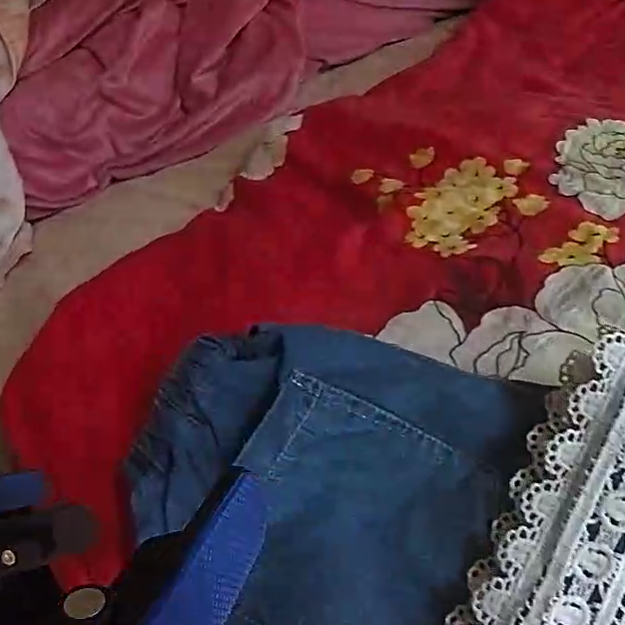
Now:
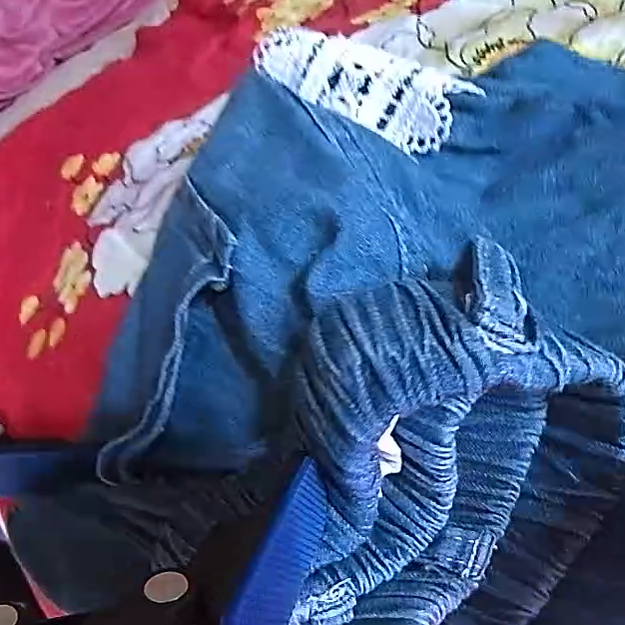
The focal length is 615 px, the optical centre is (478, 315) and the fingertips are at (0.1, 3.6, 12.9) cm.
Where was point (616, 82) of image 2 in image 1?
out of view
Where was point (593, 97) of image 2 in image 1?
out of view
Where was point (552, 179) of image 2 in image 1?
out of view
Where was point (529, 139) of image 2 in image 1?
out of view
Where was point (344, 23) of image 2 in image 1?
[527, 255]
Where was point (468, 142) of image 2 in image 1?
out of view
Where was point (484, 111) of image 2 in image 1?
out of view
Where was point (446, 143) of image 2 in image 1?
out of view
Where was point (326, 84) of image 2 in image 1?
out of view
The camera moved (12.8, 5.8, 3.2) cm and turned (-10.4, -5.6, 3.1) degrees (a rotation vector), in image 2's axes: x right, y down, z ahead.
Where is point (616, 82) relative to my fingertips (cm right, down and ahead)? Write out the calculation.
Match in image 1: out of view, so can't triangulate
Depth by eye ≈ 16.7 cm
Right of the camera ≈ 4.0 cm
Down from the camera ≈ -6.8 cm
From the fingertips = (right, down, depth) − fingertips = (4.0, -6.8, 16.7) − (0.1, 3.6, 12.9) = (3.9, -10.4, 3.8) cm
Between the fingers? no
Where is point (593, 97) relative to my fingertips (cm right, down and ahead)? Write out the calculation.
Match in image 1: out of view, so can't triangulate
Depth by eye ≈ 16.4 cm
Right of the camera ≈ 3.2 cm
Down from the camera ≈ -6.2 cm
From the fingertips = (right, down, depth) − fingertips = (3.2, -6.2, 16.4) − (0.1, 3.6, 12.9) = (3.1, -9.8, 3.5) cm
Between the fingers? no
